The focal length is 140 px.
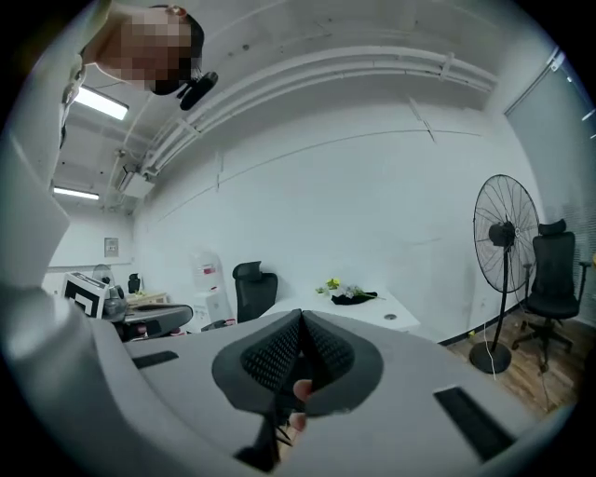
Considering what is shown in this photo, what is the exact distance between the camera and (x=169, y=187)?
2405 mm

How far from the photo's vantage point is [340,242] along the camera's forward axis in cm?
121.7

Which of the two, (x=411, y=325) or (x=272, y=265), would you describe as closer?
(x=411, y=325)

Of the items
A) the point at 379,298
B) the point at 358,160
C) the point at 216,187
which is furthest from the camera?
the point at 216,187

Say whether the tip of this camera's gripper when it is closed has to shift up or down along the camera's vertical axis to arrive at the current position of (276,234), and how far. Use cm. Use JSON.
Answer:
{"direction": "up", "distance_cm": 10.0}

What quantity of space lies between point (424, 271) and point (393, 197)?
712 mm

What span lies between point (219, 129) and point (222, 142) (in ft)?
1.471

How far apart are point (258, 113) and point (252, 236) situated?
1990mm

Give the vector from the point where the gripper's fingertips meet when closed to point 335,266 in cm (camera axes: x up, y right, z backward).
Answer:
(-19.4, 34.4, -110.2)

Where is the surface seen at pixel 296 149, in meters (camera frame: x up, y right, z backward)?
(1.023, -0.010, -1.459)

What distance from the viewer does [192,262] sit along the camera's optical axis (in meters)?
1.470

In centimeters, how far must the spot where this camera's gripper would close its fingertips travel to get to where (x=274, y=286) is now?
120.3

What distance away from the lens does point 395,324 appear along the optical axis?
1.704 feet

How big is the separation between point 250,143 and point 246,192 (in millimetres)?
777

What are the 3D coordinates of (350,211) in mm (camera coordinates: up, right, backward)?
(243, 478, -1214)

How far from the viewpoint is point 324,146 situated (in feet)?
4.444

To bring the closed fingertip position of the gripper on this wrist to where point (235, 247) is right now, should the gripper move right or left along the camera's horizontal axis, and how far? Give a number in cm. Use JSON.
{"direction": "left", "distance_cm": 72.8}

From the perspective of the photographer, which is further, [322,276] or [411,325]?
[322,276]

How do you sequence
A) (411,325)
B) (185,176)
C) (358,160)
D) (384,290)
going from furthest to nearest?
(185,176) > (358,160) > (384,290) > (411,325)

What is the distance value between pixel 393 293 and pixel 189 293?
2667mm

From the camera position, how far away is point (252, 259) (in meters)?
1.488

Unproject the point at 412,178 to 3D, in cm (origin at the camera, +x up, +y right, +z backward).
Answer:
(56.9, 107.6, -105.4)

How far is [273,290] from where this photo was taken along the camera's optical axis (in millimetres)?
1224

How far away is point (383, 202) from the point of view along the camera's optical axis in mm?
1131

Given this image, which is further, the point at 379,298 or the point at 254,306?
the point at 254,306

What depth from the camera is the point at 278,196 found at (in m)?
1.461

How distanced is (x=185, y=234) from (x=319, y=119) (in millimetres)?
2577
